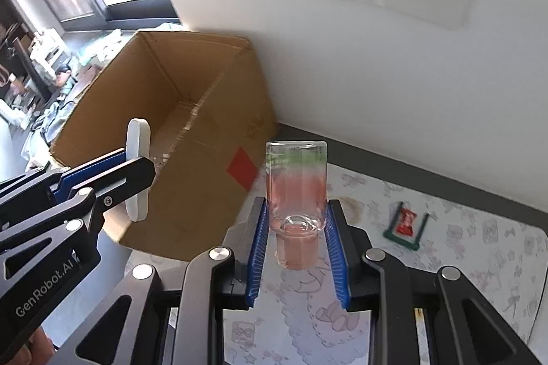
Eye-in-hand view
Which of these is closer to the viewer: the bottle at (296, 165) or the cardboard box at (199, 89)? The bottle.
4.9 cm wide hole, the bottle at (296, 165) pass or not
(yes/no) Yes.
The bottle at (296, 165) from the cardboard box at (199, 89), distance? 412 mm.
